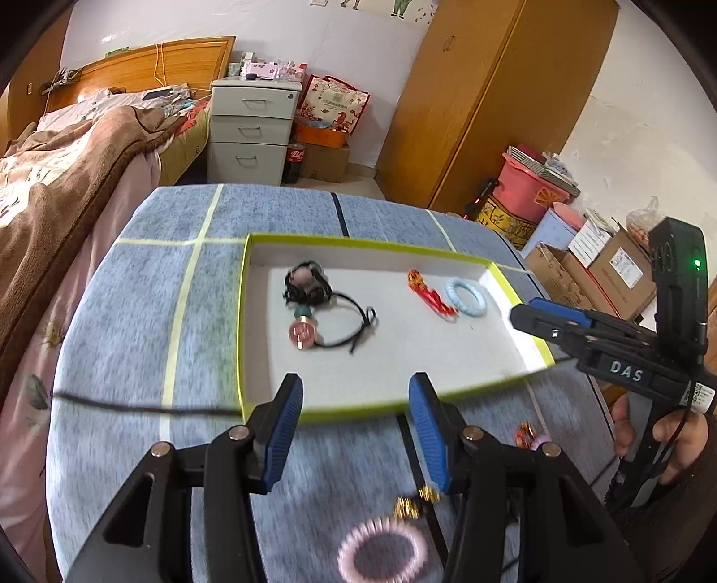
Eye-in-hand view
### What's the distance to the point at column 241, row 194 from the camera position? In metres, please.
Looks like 0.304 metres.

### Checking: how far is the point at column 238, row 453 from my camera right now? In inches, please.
About 2.6 inches.

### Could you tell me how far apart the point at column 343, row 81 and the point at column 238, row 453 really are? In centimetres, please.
It's about 178.3 centimetres.

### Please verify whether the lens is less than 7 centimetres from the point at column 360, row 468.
No.

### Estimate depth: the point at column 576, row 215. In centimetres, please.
Roughly 76.3 centimetres.

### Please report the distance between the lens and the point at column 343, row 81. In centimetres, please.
Somewhere near 120.7 centimetres.

